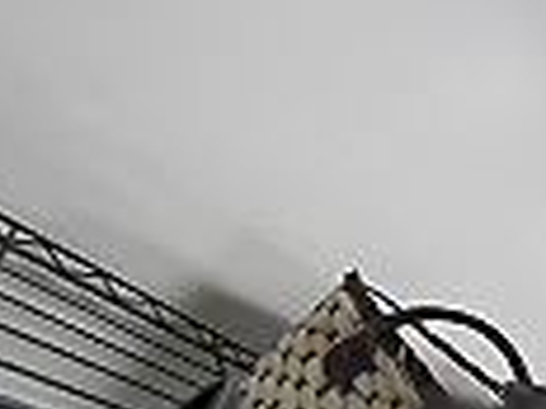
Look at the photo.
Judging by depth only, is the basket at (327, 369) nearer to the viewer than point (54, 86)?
Yes
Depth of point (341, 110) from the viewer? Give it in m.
Around 0.491 m
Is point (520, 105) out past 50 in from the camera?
No
